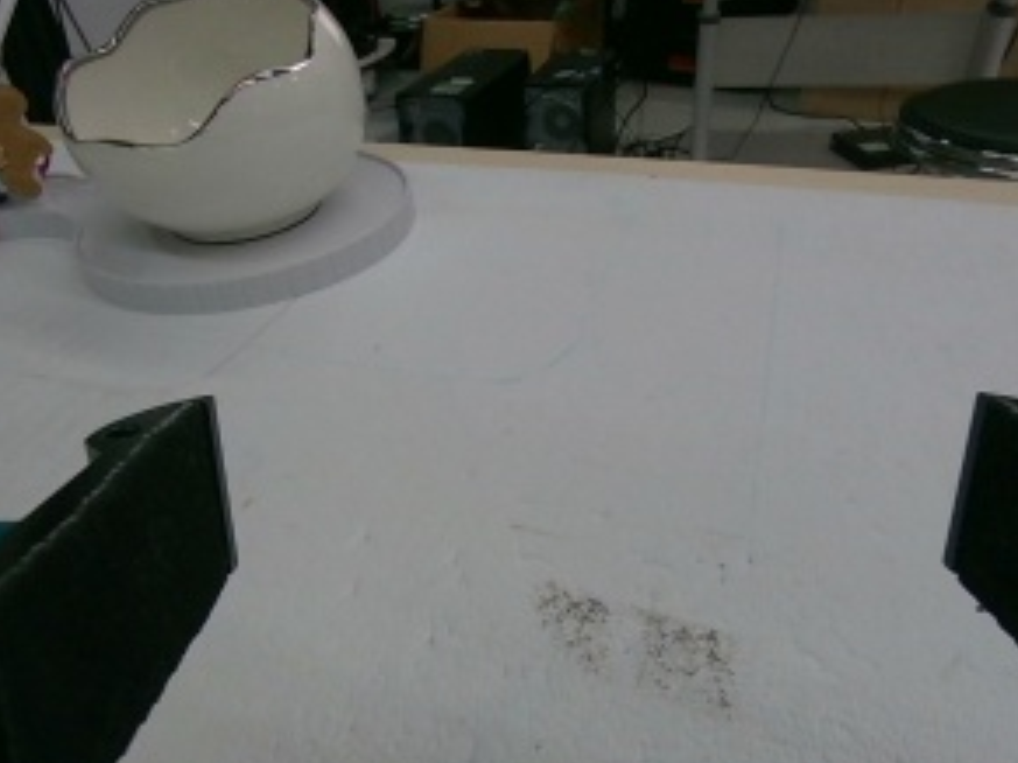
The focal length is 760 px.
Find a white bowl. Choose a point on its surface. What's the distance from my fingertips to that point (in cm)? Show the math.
Where the fingertips would meet: at (566, 439), depth ≈ 11.2 cm
White bowl: at (180, 99), depth ≈ 38.5 cm
Forward = object depth − fingertip depth = 38.5 − 11.2 = 27.3 cm
Right of the fingertips ≈ -17.5 cm
Down from the fingertips ≈ -15.6 cm
Total distance = √(forward² + right² + down²) = √(27.3² + (-17.5)² + (-15.6)²) = 36.0 cm
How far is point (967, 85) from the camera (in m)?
1.114
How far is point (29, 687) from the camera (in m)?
0.057
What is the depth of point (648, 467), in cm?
23.7
